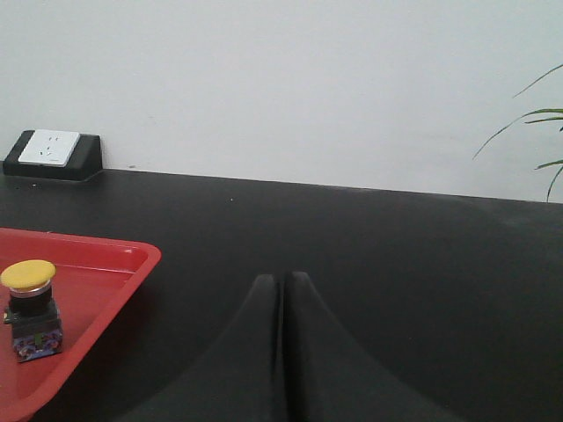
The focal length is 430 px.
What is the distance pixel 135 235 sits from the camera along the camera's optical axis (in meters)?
0.602

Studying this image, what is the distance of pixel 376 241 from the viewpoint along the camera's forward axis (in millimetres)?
633

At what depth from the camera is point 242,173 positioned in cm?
88.3

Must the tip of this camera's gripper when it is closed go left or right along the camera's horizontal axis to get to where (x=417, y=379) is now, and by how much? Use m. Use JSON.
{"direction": "right", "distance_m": 0.118}

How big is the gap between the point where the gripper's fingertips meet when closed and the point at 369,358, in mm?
46

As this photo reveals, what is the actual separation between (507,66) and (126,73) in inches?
27.60

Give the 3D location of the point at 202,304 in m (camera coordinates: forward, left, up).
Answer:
(0.452, 0.079, -0.110)

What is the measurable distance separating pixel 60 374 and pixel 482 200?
0.779 meters

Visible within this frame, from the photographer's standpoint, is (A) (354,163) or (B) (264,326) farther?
(A) (354,163)

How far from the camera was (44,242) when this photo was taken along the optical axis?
50.9cm

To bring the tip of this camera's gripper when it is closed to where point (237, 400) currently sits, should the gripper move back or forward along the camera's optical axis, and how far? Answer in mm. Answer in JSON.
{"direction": "back", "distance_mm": 57}

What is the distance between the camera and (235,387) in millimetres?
68

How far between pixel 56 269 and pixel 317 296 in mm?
485

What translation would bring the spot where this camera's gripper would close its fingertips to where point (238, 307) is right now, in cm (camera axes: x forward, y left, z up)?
(33.3, 4.2, -8.4)

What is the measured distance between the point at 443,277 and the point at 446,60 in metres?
0.439

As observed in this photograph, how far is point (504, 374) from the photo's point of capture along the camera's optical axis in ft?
1.274

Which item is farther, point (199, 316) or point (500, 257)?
point (500, 257)

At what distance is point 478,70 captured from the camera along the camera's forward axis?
2.616ft

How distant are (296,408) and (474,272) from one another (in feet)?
1.775

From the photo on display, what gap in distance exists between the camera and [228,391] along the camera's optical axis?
0.218 feet

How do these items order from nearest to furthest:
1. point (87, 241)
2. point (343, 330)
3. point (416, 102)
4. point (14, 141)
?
point (343, 330) < point (87, 241) < point (416, 102) < point (14, 141)

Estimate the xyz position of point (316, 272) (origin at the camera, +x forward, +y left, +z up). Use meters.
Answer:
(0.534, -0.045, -0.092)

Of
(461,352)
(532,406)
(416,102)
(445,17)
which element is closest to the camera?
(532,406)

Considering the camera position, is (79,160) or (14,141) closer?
(79,160)

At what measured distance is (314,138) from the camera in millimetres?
854

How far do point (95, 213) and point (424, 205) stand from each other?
55.7 cm

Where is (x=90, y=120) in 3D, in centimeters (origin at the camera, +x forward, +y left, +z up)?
(86.3, 37.2, 15.4)
